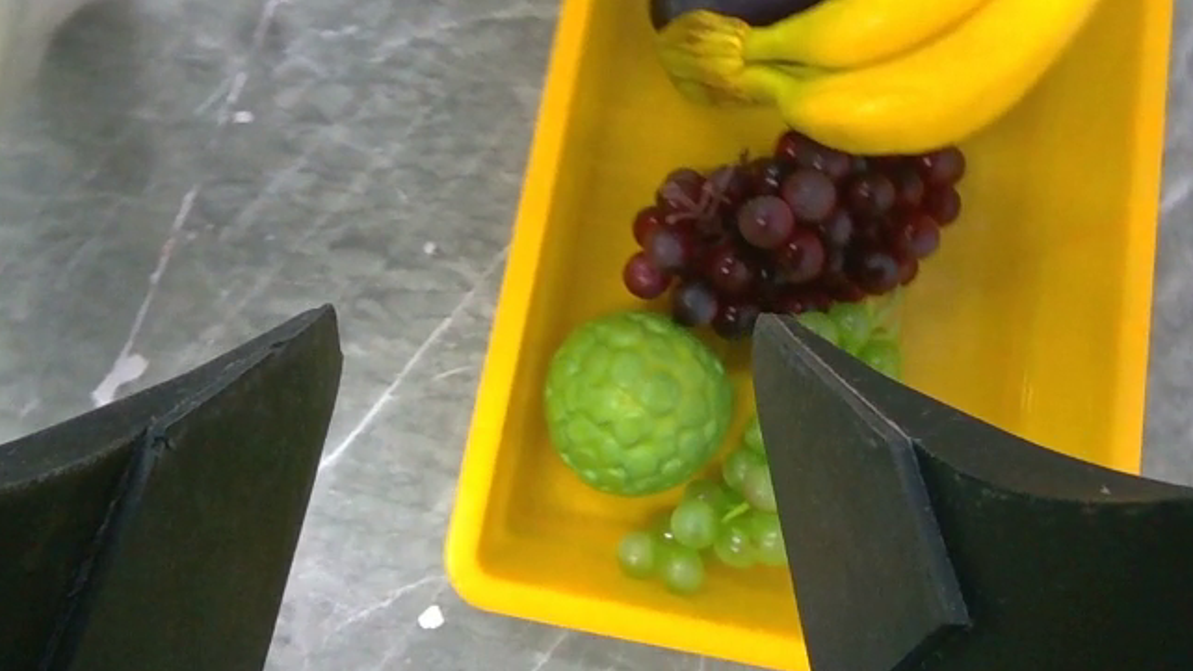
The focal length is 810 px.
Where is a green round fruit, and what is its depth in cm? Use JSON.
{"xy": [636, 378], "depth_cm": 29.4}
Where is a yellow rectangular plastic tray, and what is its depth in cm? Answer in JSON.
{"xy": [1024, 305], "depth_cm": 35.8}
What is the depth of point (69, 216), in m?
0.377
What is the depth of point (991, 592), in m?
0.064
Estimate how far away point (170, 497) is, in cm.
8.7
